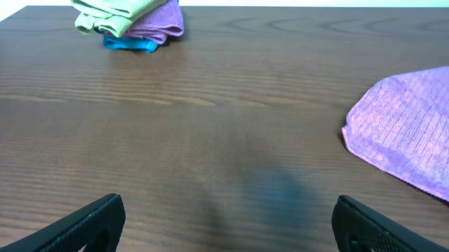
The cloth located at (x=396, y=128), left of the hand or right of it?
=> Right.
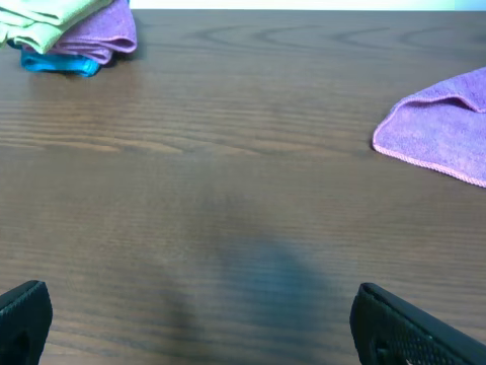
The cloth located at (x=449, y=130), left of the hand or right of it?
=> Right.
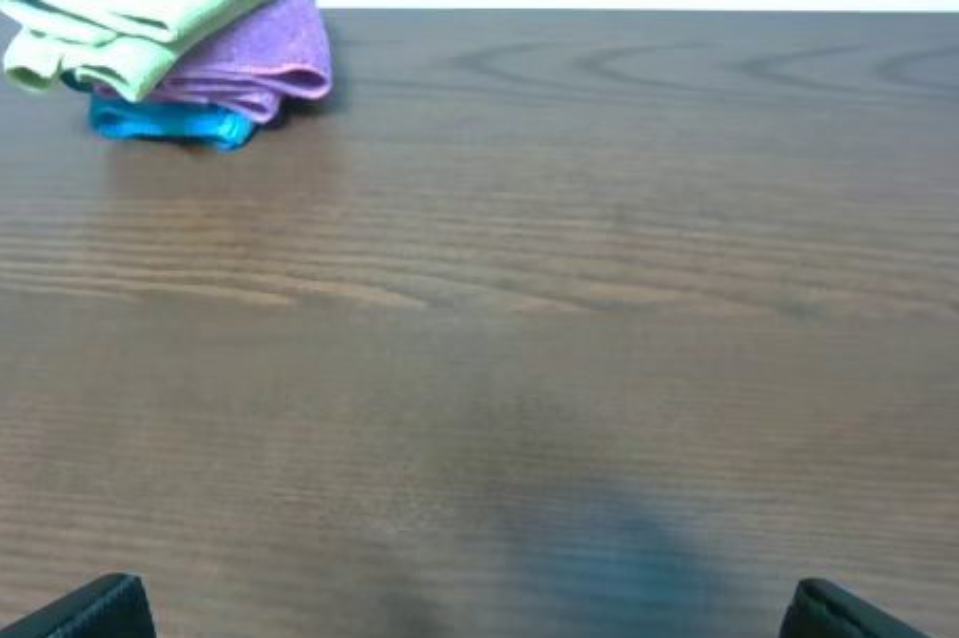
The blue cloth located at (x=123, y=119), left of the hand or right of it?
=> Left.
